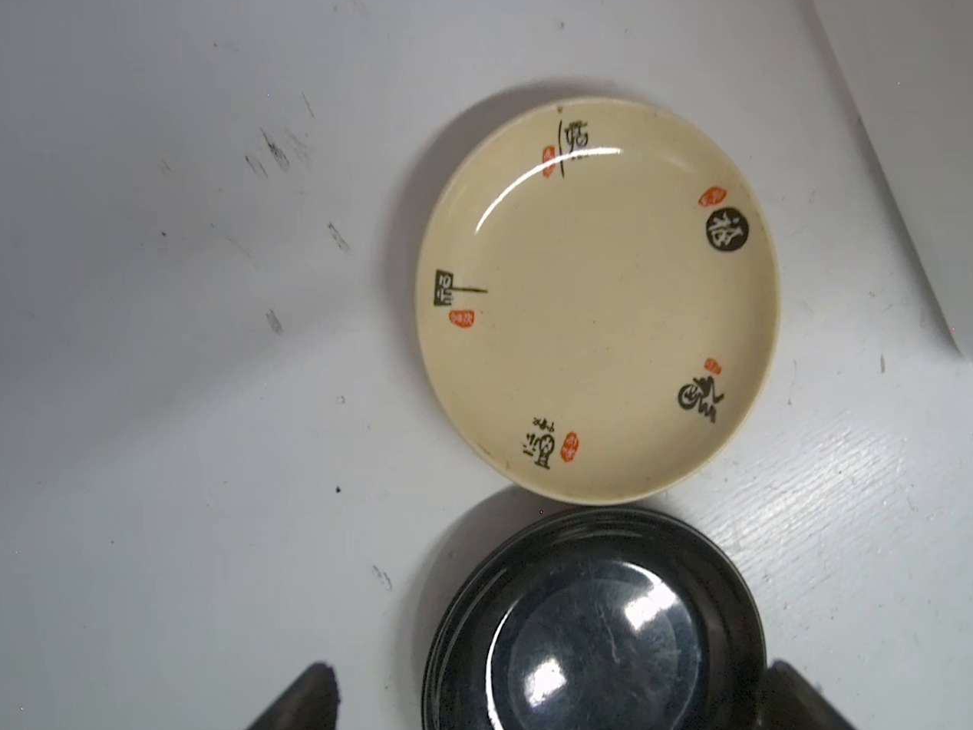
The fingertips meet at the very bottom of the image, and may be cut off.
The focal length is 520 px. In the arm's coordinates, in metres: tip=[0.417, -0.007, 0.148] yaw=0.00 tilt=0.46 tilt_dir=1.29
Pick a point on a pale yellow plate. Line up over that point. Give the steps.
Pale yellow plate: at (598, 284)
Spot straight below the gripper: (499, 506)
Error right in the picture: about 0.042 m
Error up in the picture: about 0.090 m
Picture right, in the arm's axes = (cos(yaw), sin(yaw)) = (cos(0.00), sin(0.00)) = (1.000, 0.000)
Picture up, in the arm's axes = (-sin(yaw), cos(yaw)) = (0.000, 1.000)
Move = error right * picture right + error up * picture up = 0.042 * (1.000, 0.000) + 0.090 * (0.000, 1.000) = (0.042, 0.090) m
New position = tip + move = (0.417, -0.007) + (0.042, 0.090) = (0.459, 0.083) m
Distance to move = sqrt(0.042^2 + 0.090^2) = 0.099 m
Already lined up (within 0.02 m)? 0.099 >= 0.02, so no
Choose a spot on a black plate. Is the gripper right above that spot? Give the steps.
Black plate: at (598, 645)
Spot straight below the gripper: (499, 506)
Error right in the picture: about 0.042 m
Error up in the picture: about -0.056 m
Picture right, in the arm's axes = (cos(yaw), sin(yaw)) = (cos(0.00), sin(0.00)) = (1.000, 0.000)
Picture up, in the arm's axes = (-sin(yaw), cos(yaw)) = (0.000, 1.000)
Move = error right * picture right + error up * picture up = 0.042 * (1.000, 0.000) + (-0.056) * (0.000, 1.000) = (0.042, -0.056) m
New position = tip + move = (0.417, -0.007) + (0.042, -0.056) = (0.459, -0.063) m
Distance to move = sqrt(0.042^2 + (-0.056)^2) = 0.070 m
Lined up (within 0.02 m)? 0.070 >= 0.02, so no
